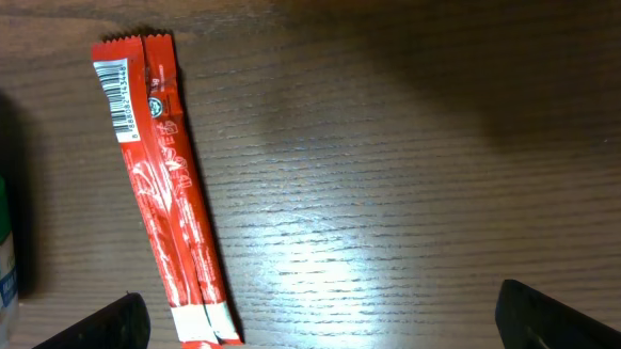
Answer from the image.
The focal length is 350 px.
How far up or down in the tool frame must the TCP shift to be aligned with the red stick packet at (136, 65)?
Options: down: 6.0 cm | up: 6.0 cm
up: 6.0 cm
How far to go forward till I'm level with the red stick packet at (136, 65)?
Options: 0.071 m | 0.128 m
0.071 m
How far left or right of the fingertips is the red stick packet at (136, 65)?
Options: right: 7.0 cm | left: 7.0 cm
left: 7.0 cm
